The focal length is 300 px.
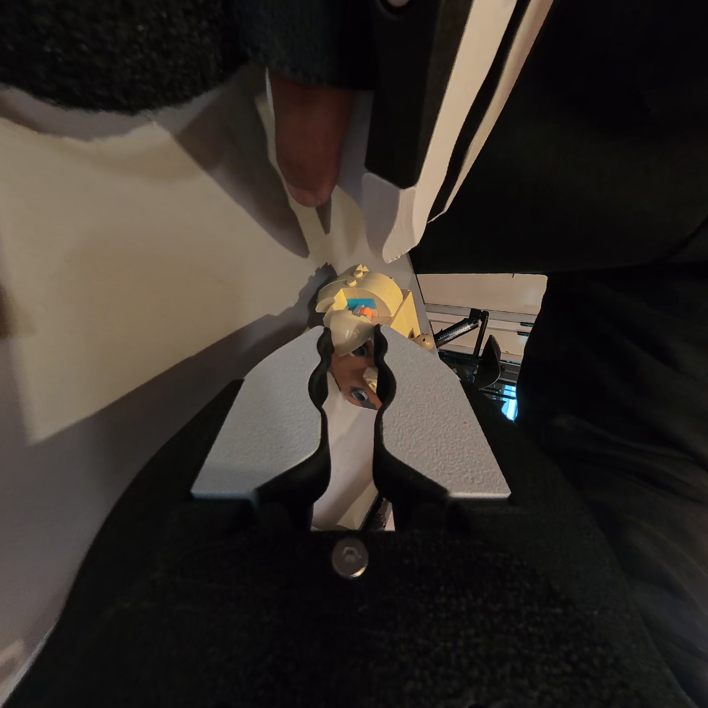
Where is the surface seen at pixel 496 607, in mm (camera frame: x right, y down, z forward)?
(21, 37, 43)

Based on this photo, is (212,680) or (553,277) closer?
(212,680)

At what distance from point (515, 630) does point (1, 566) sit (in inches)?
4.71

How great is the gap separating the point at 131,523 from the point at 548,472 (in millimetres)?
87

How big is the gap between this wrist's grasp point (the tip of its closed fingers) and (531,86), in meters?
0.18

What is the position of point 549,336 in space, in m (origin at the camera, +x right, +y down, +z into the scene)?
(0.172, -0.016, 0.262)

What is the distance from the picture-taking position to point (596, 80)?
15.6 centimetres

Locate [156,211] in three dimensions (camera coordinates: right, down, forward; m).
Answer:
(-0.062, -0.045, 0.094)

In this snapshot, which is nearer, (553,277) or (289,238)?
(289,238)

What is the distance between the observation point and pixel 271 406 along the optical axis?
83 millimetres

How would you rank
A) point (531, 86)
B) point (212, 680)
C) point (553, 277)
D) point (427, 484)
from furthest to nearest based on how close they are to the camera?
point (553, 277) > point (531, 86) > point (427, 484) > point (212, 680)

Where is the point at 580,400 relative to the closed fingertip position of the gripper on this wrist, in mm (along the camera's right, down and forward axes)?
(179, 47, 90)

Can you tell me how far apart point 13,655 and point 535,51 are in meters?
0.32

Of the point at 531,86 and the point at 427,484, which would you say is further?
the point at 531,86

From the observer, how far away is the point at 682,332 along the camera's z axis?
19.1 cm

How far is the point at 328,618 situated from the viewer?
42 millimetres

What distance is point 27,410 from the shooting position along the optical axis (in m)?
0.08

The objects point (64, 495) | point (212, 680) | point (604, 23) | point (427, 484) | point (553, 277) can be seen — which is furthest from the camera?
point (553, 277)

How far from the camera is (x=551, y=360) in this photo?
25.7cm

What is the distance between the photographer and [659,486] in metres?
0.19

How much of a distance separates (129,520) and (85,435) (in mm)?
48

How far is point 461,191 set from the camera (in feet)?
0.76

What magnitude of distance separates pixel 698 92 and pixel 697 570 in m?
0.24

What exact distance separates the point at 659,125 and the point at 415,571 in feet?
0.78

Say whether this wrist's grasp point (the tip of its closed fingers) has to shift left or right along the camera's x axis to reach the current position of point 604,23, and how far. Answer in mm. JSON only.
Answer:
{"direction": "right", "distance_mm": 120}

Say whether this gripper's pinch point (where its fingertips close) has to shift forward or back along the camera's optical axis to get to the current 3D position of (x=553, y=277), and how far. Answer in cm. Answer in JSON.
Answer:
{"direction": "forward", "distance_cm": 12.1}

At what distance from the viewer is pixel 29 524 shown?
80 mm
